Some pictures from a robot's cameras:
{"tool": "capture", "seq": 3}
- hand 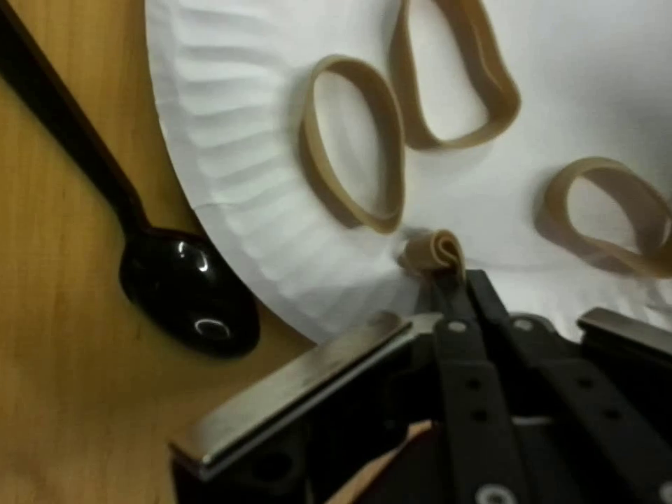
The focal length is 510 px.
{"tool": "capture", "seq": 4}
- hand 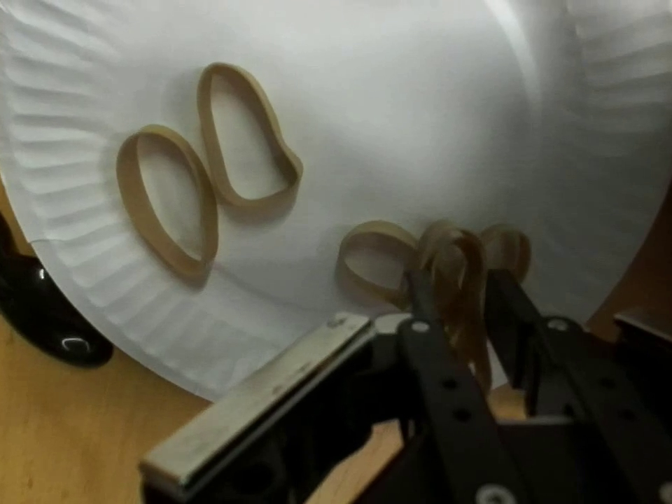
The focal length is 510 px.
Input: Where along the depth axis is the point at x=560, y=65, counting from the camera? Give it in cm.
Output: 16.4 cm
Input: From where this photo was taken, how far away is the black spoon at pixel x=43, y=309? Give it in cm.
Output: 20.8 cm
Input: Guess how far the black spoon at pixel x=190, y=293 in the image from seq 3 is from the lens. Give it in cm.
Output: 17.1 cm
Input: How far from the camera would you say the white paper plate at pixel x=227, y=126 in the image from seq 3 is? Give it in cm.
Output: 14.8 cm
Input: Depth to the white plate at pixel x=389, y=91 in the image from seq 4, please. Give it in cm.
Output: 17.6 cm
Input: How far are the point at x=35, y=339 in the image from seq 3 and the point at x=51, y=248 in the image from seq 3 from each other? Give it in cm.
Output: 3.6 cm
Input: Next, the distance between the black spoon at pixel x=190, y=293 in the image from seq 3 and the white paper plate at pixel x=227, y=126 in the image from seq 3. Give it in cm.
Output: 5.7 cm
